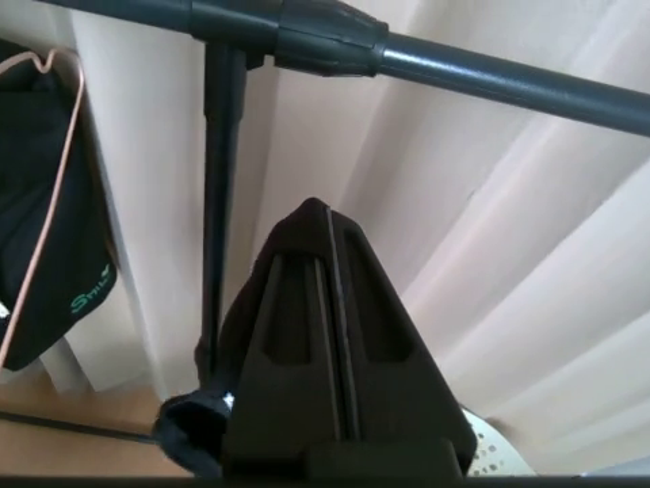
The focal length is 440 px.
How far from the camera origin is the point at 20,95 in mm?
391

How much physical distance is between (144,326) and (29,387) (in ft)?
2.078

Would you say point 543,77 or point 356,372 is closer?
point 356,372

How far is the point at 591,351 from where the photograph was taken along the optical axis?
79.4 cm

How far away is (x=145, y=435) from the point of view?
45.64 inches

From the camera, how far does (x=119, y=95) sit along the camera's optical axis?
45.6cm

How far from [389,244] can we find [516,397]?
1.911ft

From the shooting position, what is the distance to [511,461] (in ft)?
3.470

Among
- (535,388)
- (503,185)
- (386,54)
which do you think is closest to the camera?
(386,54)

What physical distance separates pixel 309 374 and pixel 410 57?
177 millimetres

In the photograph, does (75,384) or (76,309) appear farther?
(75,384)

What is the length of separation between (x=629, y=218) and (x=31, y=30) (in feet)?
2.298

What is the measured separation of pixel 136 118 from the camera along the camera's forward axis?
1.605 ft

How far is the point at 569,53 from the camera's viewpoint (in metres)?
0.406

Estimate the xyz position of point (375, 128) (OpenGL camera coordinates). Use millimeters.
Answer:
(61, 142, -553)

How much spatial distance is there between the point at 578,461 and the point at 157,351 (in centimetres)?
113.7

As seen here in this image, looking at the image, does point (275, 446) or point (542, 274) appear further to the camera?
point (542, 274)

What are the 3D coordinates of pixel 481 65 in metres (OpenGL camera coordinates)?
(0.074, 0.084, -0.216)

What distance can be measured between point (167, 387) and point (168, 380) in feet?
0.117

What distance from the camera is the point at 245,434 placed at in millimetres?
71

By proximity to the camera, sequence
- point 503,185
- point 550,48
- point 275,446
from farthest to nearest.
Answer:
point 503,185 → point 550,48 → point 275,446

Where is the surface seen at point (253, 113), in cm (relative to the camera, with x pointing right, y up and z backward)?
(-7.8, 14.2, -47.6)

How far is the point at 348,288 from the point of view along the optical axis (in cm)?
10.2
